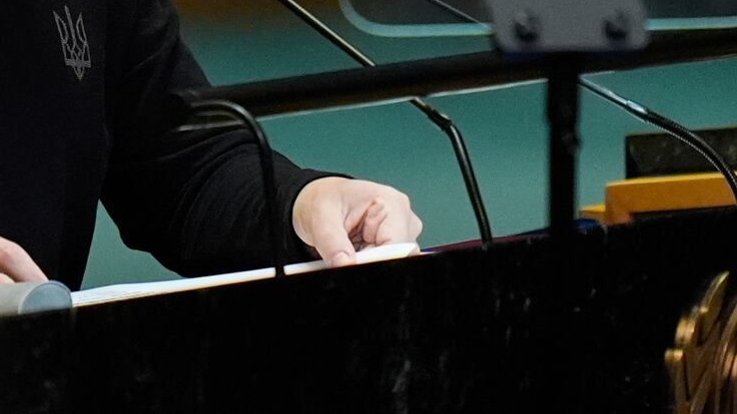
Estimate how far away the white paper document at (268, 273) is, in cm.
762.2
